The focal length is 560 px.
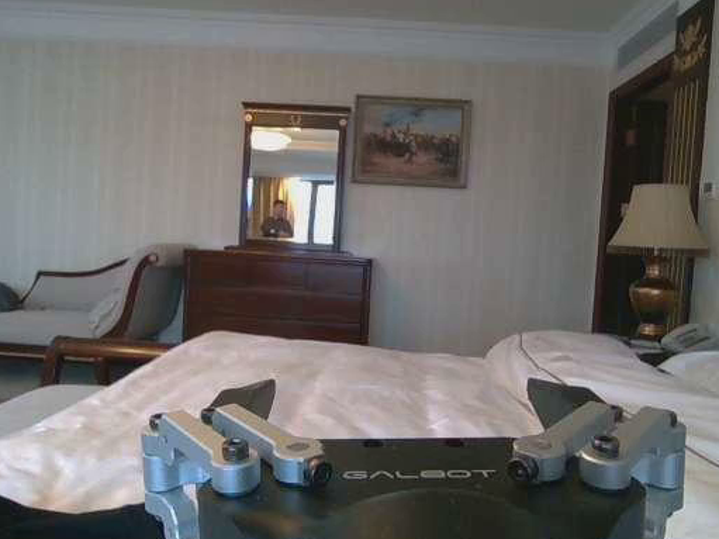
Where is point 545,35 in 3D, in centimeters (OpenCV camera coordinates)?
(122.1, -153.8, 360.6)

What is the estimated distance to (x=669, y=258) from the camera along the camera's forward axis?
2465mm

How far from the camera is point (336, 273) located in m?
3.28

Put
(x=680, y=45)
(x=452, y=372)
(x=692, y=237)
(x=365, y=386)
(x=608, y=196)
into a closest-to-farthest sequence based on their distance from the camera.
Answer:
(x=365, y=386) < (x=452, y=372) < (x=692, y=237) < (x=680, y=45) < (x=608, y=196)

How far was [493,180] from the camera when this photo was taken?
3.67 metres

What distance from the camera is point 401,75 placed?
3648 millimetres

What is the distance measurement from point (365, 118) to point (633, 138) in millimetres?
1723

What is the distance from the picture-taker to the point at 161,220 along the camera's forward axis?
3.73m

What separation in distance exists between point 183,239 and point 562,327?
2.60 meters

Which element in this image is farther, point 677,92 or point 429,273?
point 429,273

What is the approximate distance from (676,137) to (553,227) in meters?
1.08

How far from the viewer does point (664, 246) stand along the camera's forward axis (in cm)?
231.3

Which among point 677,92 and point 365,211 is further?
point 365,211

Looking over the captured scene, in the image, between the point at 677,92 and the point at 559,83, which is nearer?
the point at 677,92

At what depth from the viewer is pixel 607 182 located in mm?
3540

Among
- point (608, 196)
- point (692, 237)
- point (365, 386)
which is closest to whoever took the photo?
point (365, 386)

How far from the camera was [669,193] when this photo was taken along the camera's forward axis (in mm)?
2379

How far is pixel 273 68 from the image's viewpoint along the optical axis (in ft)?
12.03

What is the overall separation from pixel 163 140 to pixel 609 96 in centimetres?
292.7

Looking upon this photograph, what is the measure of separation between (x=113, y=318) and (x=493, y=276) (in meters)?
2.34

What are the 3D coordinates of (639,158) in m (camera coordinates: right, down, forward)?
(1.771, -0.704, 3.463)

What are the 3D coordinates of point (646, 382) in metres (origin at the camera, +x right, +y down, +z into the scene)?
(0.597, 0.235, 1.144)

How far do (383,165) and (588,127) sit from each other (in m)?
1.39
